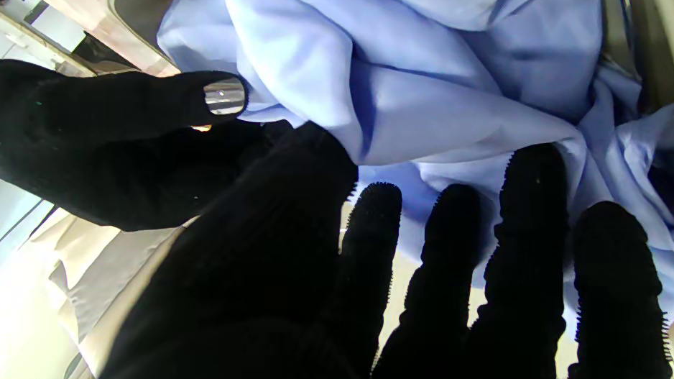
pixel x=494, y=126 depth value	11.0 cm.
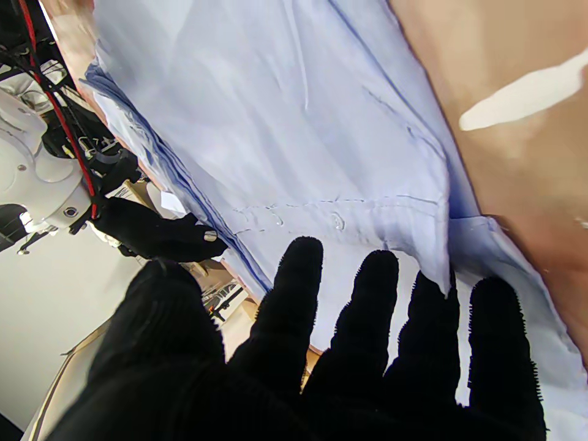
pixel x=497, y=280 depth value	11.5 cm.
